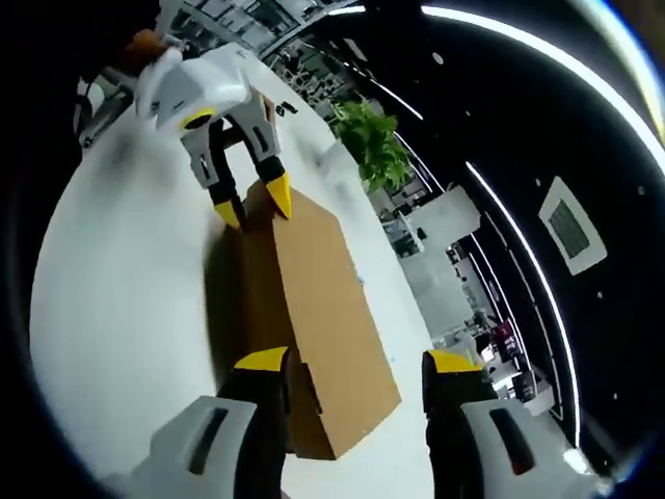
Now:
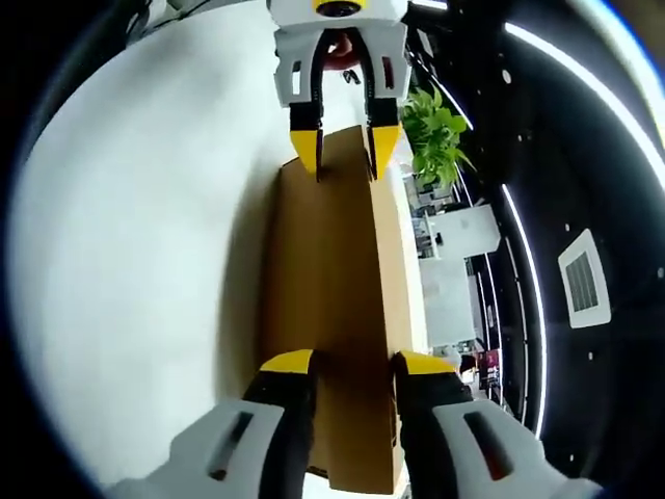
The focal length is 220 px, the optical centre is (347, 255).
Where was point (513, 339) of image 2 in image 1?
[522, 305]
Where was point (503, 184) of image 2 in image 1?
[466, 161]
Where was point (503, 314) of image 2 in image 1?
[505, 285]
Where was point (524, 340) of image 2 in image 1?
[532, 303]
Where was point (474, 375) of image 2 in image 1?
[493, 352]
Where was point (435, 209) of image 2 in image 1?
[410, 206]
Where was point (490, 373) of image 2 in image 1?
[509, 344]
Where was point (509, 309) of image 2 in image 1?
[509, 278]
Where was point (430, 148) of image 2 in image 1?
[370, 154]
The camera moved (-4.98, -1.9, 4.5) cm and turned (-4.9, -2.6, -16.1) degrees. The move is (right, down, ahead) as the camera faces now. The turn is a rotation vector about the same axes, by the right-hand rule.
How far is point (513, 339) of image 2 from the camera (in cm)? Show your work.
Match in image 1: (522, 305)
Lens distortion: too large to triangulate
Depth ≈ 406.4 cm
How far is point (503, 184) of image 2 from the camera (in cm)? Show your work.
Match in image 1: (466, 161)
Lens distortion: too large to triangulate
Depth ≈ 364.4 cm
